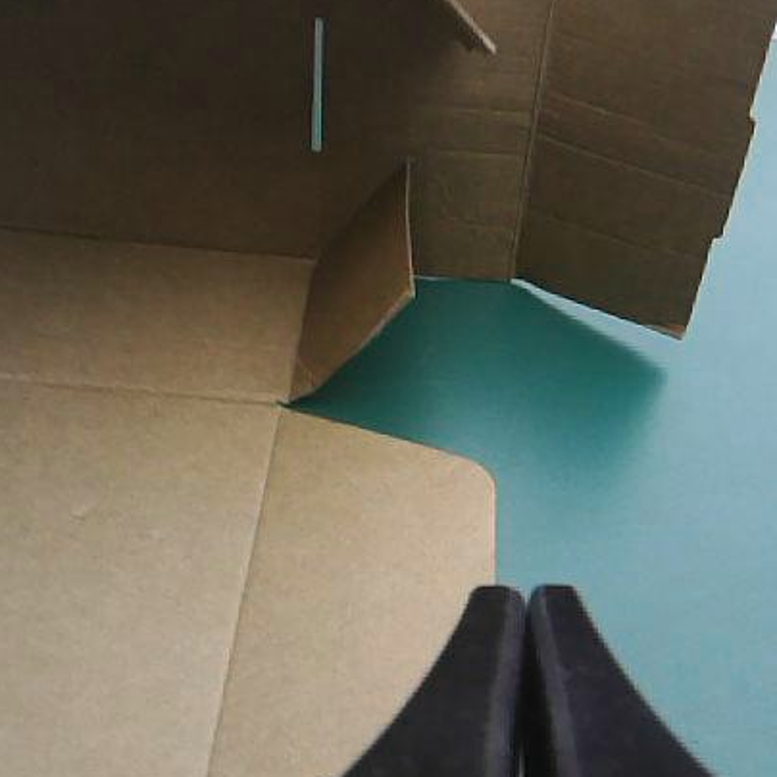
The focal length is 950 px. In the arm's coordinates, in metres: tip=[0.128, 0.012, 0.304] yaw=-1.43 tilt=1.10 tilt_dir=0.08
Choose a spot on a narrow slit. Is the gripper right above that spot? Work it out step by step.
Narrow slit: pixel (318, 85)
Spot straight below the gripper: below the image
Gap right in the image ≈ -0.069 m
Gap up in the image ≈ 0.276 m
Image right, in the arm's axes = (cos(yaw), sin(yaw)) = (cos(-1.43), sin(-1.43)) = (0.140, -0.990)
Image up, in the arm's axes = (-sin(yaw), cos(yaw)) = (0.990, 0.140)
Move = gap right * image right + gap up * image up = -0.069 * (0.140, -0.990) + 0.276 * (0.990, 0.140) = (0.264, 0.107) m
Goal = tip + move = (0.128, 0.012) + (0.264, 0.107) = (0.392, 0.119) m
Distance to move = sqrt(0.264^2 + 0.107^2) = 0.285 m
Lined up (within 0.02 m)? 0.285 >= 0.02, so no
